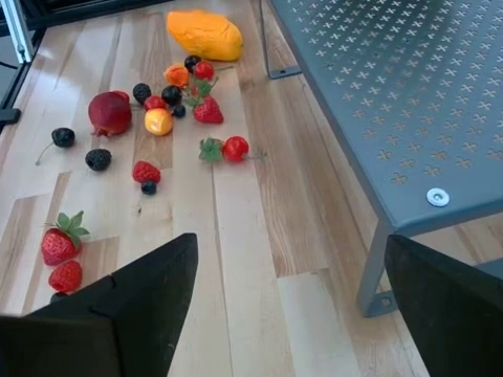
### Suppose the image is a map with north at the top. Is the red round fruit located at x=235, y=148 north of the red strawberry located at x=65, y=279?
yes

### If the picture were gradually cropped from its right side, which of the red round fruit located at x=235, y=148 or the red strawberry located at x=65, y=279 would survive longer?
the red strawberry

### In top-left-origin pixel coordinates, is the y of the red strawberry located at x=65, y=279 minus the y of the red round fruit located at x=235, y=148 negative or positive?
positive

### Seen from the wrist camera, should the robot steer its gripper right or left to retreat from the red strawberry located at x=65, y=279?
right

